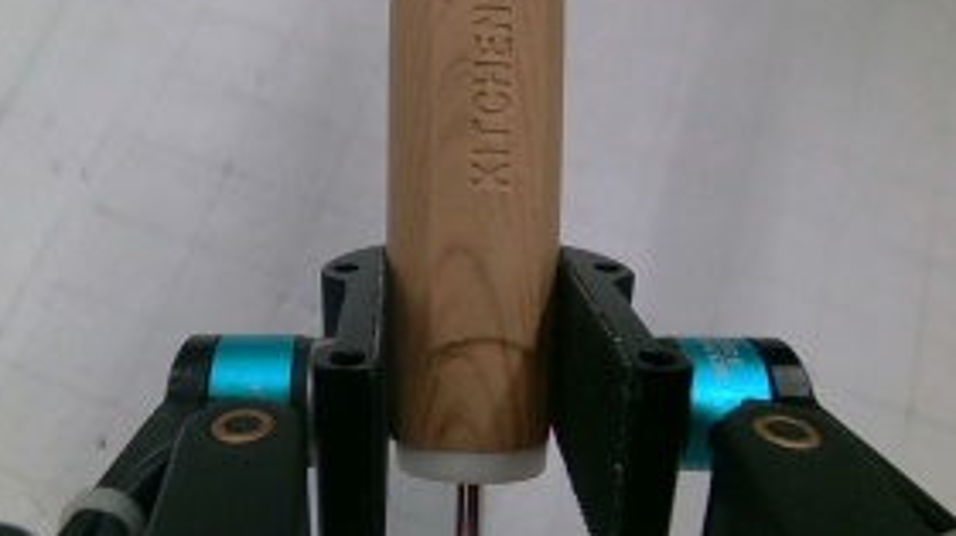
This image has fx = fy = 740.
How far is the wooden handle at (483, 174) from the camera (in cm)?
8.4
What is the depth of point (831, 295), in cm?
17.7
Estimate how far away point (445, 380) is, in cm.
8.0
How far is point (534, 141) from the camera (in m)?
0.082
